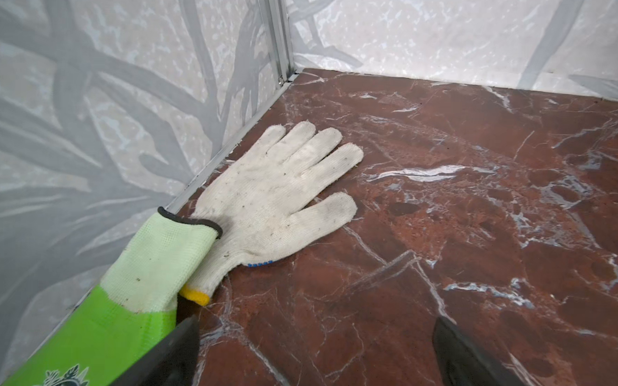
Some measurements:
Camera distance of pixel 544,184? [centimeters] Around 21.1 cm
From pixel 472,29, how far is pixel 465,154? [centimeters] Around 19.9 cm
Tell me the distance from the viewpoint to pixel 497,324. [centimeters] Around 14.9 cm
Depth check: is pixel 472,29 in front of pixel 90,383 from the camera's point of view? Answer yes or no. No
At what distance from the camera does pixel 465,154 appear? [centimeters] Around 24.6 cm
Could you check which is nearer to the camera, pixel 424,162 or pixel 423,273? Pixel 423,273
distance pixel 90,383 and pixel 497,324
[centimeters] Around 25.4 cm
